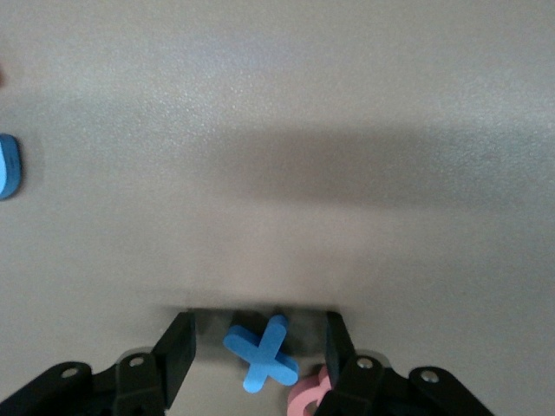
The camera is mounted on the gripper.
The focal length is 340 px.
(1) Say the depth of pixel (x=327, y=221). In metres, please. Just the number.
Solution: 0.141
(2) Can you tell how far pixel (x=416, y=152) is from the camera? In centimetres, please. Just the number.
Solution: 13.3
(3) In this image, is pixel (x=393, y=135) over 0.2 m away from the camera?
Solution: nope
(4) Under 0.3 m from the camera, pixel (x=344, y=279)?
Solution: yep
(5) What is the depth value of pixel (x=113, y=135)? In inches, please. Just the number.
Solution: 5.5
